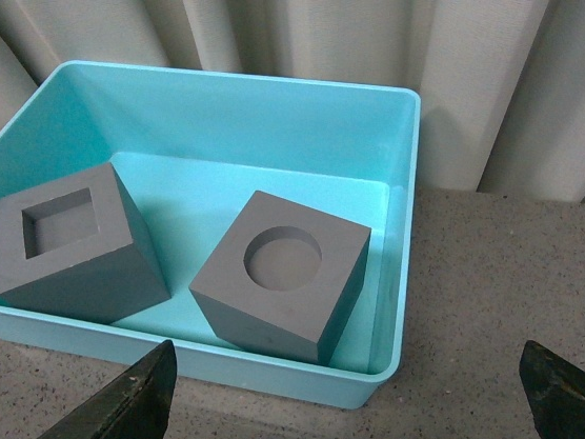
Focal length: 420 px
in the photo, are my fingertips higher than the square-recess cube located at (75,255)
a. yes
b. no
b
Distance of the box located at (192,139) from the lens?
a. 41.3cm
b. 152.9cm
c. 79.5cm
a
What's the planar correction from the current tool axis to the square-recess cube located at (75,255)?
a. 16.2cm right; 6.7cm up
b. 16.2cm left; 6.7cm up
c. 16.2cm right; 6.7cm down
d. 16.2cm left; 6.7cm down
d
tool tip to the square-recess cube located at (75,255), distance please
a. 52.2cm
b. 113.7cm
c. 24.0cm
c
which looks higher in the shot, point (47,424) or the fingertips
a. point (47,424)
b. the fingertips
b
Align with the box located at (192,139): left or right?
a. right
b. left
b
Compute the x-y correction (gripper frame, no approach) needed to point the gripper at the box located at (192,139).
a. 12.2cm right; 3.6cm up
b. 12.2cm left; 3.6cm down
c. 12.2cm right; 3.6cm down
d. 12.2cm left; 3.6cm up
b
